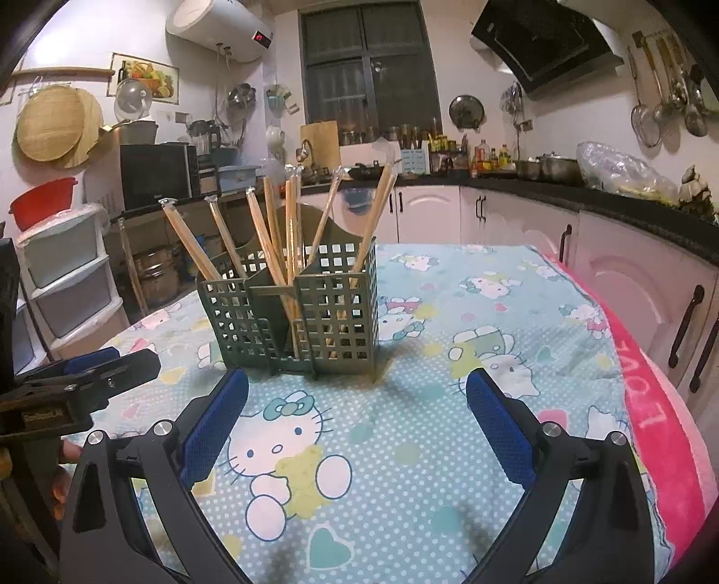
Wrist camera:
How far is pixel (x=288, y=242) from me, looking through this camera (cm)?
27
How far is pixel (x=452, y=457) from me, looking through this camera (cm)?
16
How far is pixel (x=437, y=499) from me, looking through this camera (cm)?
14
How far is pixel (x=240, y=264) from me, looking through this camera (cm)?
30
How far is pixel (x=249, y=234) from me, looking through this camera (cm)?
183
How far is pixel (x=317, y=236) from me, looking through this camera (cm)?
27
